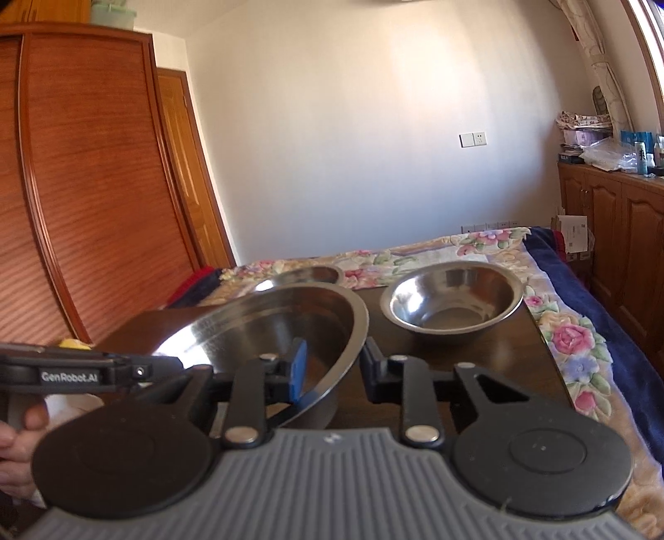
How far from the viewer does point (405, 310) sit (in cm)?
28.5

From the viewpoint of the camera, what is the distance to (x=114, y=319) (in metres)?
0.911

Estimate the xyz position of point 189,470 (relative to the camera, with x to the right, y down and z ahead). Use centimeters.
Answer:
(-2.6, 3.5, 4.2)

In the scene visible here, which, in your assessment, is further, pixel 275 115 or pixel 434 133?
pixel 275 115

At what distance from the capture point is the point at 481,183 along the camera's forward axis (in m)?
1.776

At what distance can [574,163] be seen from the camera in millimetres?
1326

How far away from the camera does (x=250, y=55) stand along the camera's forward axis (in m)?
1.826

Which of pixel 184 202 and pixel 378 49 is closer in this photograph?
pixel 184 202

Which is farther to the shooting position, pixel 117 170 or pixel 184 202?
pixel 184 202

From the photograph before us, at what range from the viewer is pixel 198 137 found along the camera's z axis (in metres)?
2.134

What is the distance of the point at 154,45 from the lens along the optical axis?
1.578 m

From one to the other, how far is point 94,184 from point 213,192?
1.475 metres

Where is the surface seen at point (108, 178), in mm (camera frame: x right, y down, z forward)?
(-873, -360, 907)

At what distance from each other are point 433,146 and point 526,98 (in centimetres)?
75.6

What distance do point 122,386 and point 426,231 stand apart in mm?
2035

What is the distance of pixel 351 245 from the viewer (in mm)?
2192

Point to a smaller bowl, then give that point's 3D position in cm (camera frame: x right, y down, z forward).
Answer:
[452,297], at (12.0, 2.6, 29.3)

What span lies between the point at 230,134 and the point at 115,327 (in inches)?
68.93
